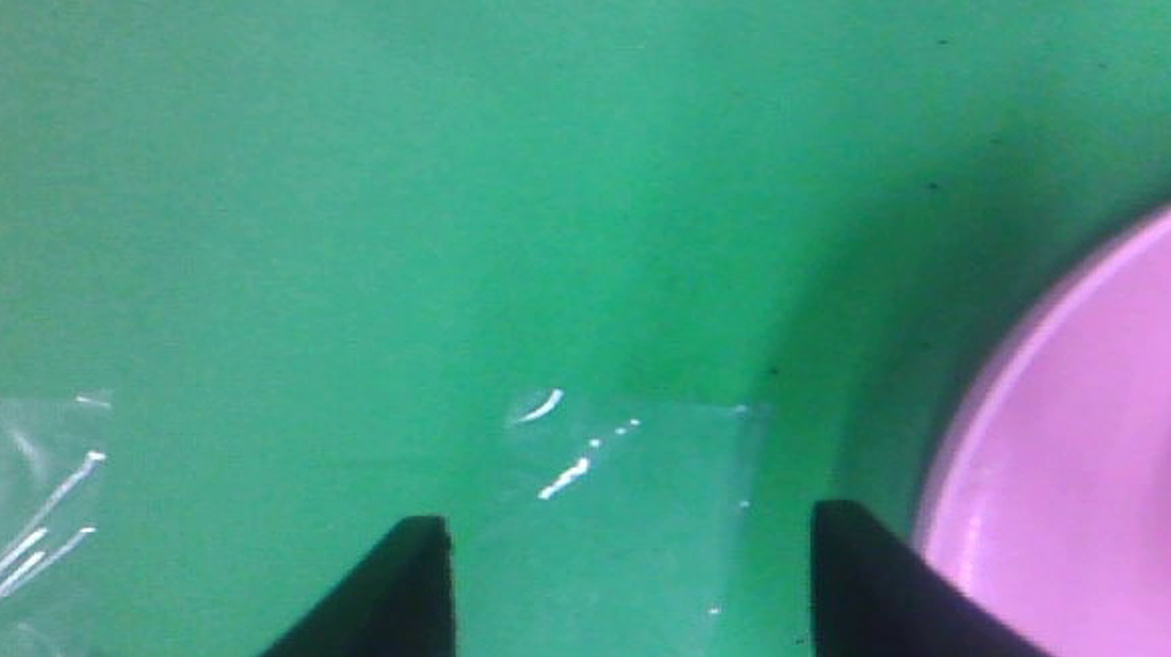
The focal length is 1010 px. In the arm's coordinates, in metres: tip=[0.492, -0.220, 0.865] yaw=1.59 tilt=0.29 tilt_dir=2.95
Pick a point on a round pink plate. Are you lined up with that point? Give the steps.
Round pink plate: pixel (1121, 474)
Where the gripper would land: (577, 428)
Offset right in the picture: about 0.117 m
Offset up in the picture: about -0.009 m
Picture right, in the arm's axes = (cos(yaw), sin(yaw)) = (cos(1.59), sin(1.59)) = (-0.019, 1.000)
Picture up, in the arm's axes = (-sin(yaw), cos(yaw)) = (-1.000, -0.019)
Move = offset right * picture right + offset up * picture up = 0.117 * (-0.019, 1.000) + (-0.009) * (-1.000, -0.019) = (0.007, 0.117) m
Goal = tip + move = (0.492, -0.220) + (0.007, 0.117) = (0.499, -0.103) m
Length of the move = sqrt(0.007^2 + 0.117^2) = 0.117 m
Lined up (within 0.02 m)? 0.117 >= 0.02, so no
